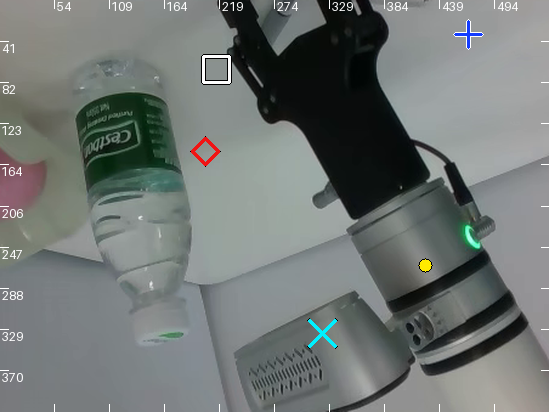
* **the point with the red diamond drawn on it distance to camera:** 62.7 cm
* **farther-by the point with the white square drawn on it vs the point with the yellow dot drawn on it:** 17.1 cm
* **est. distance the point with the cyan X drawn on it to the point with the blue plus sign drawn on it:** 31.4 cm
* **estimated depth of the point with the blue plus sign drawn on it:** 55.0 cm
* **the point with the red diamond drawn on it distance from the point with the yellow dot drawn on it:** 32.3 cm
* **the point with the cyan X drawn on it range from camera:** 33.0 cm
